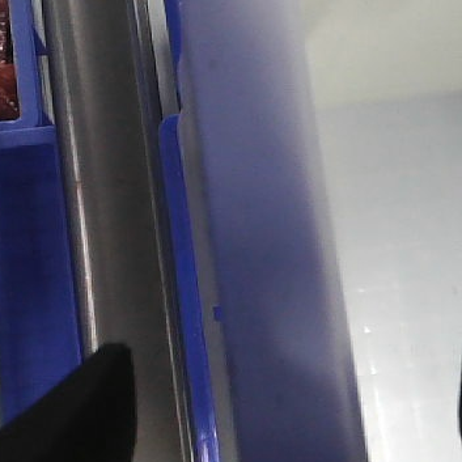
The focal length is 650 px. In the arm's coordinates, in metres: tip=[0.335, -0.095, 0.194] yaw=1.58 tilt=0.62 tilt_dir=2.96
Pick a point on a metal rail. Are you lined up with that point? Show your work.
Metal rail: pixel (94, 198)
Where the gripper would land if lowered vertically: (302, 383)
Offset right in the picture ≈ -0.064 m
Offset up in the picture ≈ 0.073 m
Picture right, in the arm's axes = (cos(yaw), sin(yaw)) = (cos(1.58), sin(1.58)) = (-0.009, 1.000)
Picture up, in the arm's axes = (-sin(yaw), cos(yaw)) = (-1.000, -0.009)
Move = offset right × picture right + offset up × picture up = -0.064 × (-0.009, 1.000) + 0.073 × (-1.000, -0.009) = (-0.072, -0.065) m
Target = tip + move = (0.335, -0.095) + (-0.072, -0.065) = (0.263, -0.160) m
Length of the move = √((-0.072)² + (-0.065)²) = 0.097 m
Lined up (within 0.02 m)? 0.097 ≥ 0.02, so no
